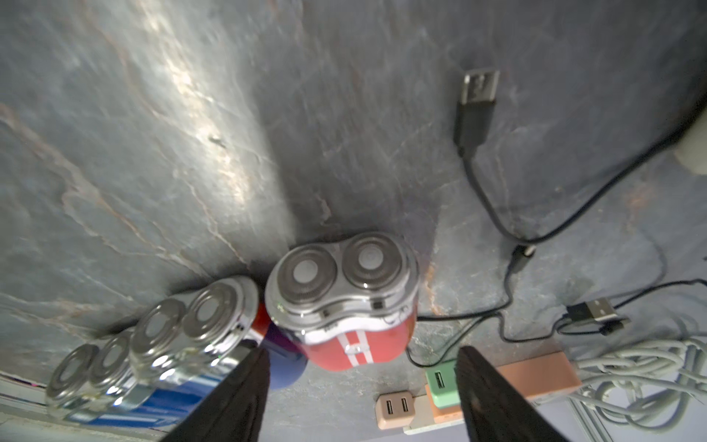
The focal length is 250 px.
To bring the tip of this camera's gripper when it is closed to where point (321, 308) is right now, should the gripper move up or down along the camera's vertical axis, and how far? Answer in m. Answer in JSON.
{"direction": "up", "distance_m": 0.022}

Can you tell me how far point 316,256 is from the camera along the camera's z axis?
0.294 feet

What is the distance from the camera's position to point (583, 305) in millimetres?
180

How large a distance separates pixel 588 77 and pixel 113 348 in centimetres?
20.0

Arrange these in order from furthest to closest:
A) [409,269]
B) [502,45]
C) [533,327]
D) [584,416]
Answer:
[584,416] → [533,327] → [409,269] → [502,45]

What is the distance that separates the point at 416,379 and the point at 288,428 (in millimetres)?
223

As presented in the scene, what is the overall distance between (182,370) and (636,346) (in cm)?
45.6

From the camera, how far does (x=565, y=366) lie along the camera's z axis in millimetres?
268

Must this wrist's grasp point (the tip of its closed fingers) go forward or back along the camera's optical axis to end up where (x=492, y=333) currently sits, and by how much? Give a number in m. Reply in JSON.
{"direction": "forward", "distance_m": 0.112}

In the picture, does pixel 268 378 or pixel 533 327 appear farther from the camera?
pixel 533 327

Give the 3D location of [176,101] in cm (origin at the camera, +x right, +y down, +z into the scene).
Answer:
(-4.6, -2.8, 6.3)

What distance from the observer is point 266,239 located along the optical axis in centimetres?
9.9

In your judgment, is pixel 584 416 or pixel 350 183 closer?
pixel 350 183

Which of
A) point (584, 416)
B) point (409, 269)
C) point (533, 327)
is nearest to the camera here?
point (409, 269)

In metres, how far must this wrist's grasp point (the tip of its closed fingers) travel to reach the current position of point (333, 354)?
0.010

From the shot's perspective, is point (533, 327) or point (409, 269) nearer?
point (409, 269)

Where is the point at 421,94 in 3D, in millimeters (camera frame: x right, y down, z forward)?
(18, -32, 70)

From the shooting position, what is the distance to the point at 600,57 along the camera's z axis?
0.070 metres

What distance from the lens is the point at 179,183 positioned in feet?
0.256

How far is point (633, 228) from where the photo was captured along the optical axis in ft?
0.427

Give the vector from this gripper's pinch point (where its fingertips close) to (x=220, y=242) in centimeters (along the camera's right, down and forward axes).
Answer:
(-5.3, -4.1, 0.2)

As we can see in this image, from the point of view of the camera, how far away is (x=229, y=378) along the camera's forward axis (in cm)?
7.6

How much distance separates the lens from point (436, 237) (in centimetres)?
11.3

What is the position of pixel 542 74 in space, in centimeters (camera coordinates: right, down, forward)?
(5.3, -3.8, 7.1)

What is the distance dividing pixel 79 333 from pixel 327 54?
17.3 centimetres

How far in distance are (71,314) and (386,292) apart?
0.478 feet
